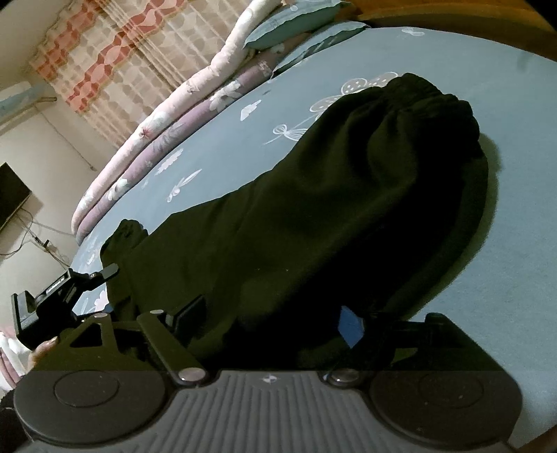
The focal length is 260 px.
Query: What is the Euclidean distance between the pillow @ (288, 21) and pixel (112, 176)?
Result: The distance is about 1.155m.
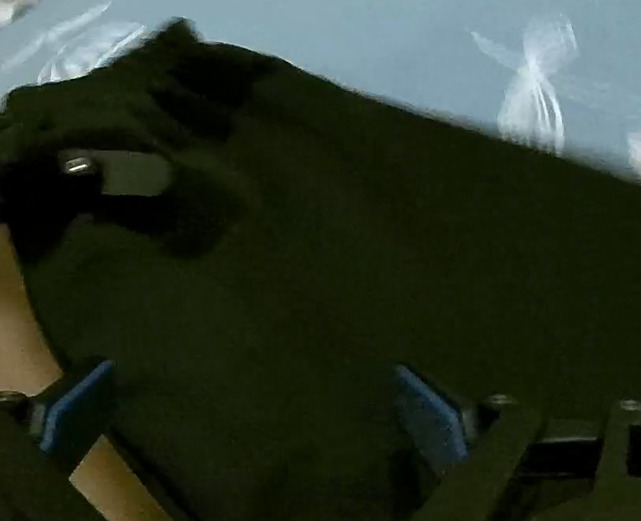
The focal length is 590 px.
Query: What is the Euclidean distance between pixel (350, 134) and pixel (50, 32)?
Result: The distance is about 0.436m.
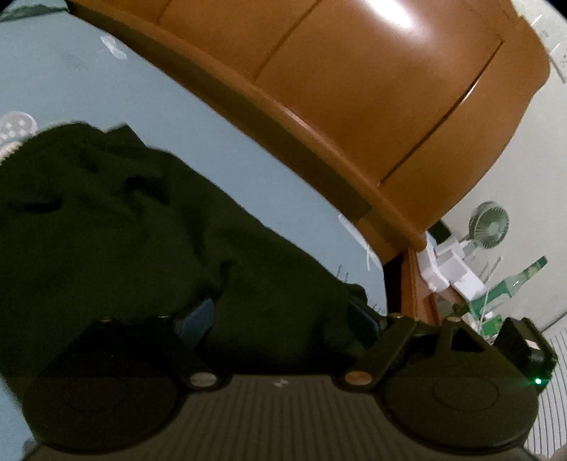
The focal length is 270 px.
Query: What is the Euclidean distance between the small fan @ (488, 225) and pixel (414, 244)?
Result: The distance is about 0.224m.
